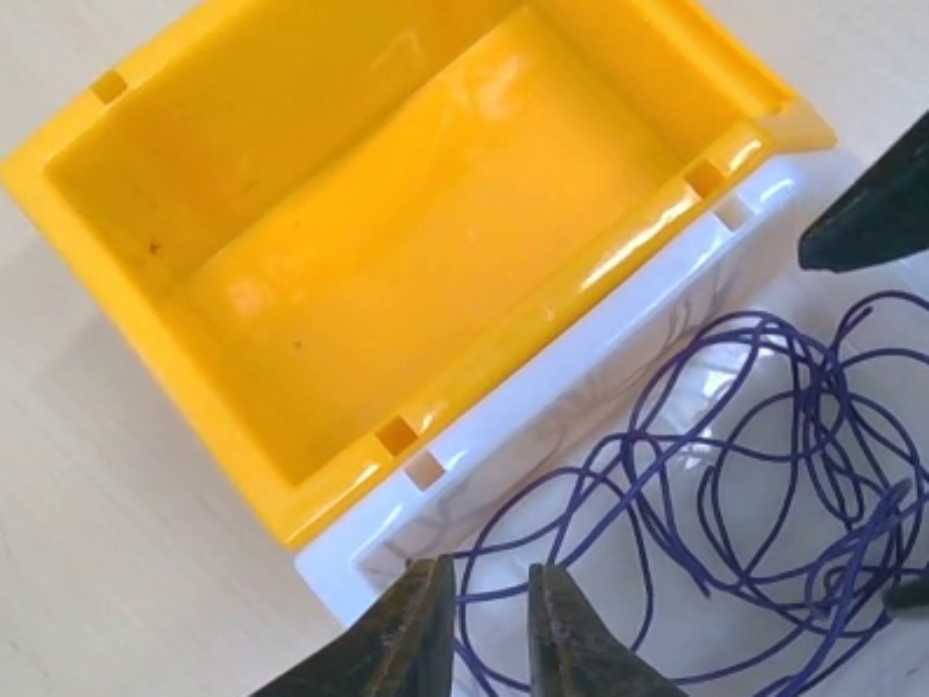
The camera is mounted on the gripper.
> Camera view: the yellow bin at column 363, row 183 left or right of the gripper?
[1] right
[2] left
2
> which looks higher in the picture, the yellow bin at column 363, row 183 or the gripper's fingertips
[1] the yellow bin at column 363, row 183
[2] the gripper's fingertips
1
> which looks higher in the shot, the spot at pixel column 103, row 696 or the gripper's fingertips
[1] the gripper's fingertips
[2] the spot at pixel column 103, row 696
1
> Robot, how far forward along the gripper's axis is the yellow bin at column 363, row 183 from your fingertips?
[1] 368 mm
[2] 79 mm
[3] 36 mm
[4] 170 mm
4
